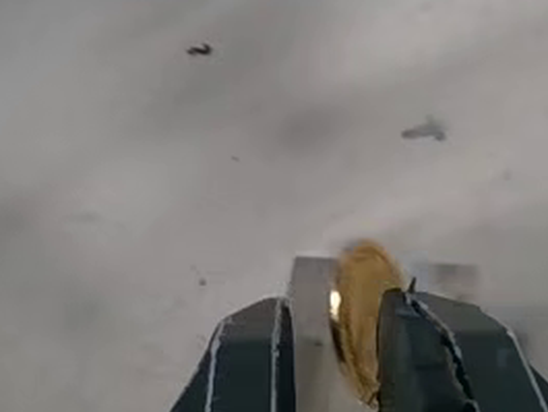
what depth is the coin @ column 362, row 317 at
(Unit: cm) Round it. 10 centimeters
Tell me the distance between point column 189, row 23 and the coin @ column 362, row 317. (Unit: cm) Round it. 12 centimeters
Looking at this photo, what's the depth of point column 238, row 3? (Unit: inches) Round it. 8 inches
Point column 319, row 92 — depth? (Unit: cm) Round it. 18 centimeters
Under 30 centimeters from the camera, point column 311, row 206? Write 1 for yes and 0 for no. 1
